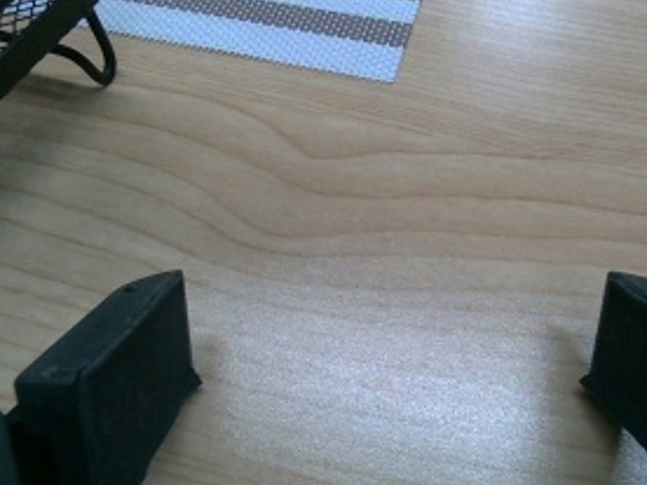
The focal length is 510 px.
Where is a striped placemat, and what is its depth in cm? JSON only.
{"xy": [324, 31], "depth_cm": 15.0}
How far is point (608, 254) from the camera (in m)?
0.114
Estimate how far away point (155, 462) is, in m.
0.093
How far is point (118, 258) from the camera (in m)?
0.114
